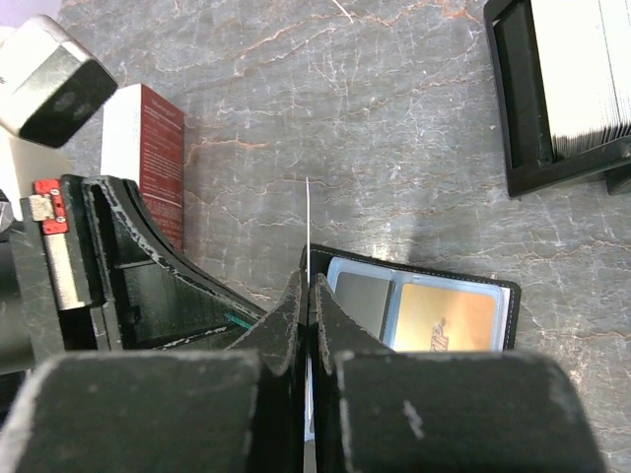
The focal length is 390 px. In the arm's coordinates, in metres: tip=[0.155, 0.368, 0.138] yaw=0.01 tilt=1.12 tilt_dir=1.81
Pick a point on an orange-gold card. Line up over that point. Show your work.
Orange-gold card: at (439, 319)
Going straight down, the gripper lands at: (385, 293)
Gap right in the picture ~ 0.032 m
Gap up in the picture ~ -0.016 m
Picture right, in the arm's axes = (cos(yaw), sin(yaw)) = (cos(0.01), sin(0.01)) = (1.000, 0.010)
Picture up, in the arm's axes = (-sin(yaw), cos(yaw)) = (-0.010, 1.000)
Move = gap right * picture right + gap up * picture up = 0.032 * (1.000, 0.010) + (-0.016) * (-0.010, 1.000) = (0.032, -0.016) m
Target = tip + move = (0.155, 0.368) + (0.032, -0.016) = (0.187, 0.352) m
Distance to move = sqrt(0.032**2 + (-0.016)**2) = 0.036 m
Already lined up (within 0.02 m)? 0.036 >= 0.02, so no
